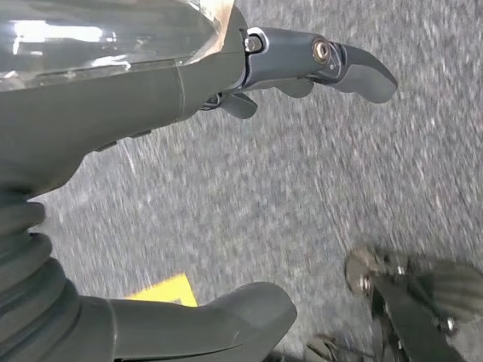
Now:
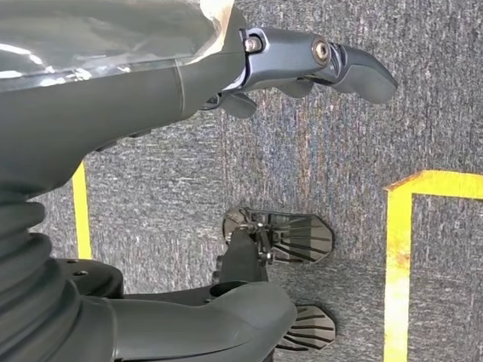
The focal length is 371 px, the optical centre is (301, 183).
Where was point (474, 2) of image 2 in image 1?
out of view
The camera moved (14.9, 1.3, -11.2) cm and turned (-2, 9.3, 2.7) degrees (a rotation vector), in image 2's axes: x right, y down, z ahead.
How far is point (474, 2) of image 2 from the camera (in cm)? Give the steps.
Same point in image 1: out of view, so can't triangulate
Depth by eye ≈ 48.0 cm
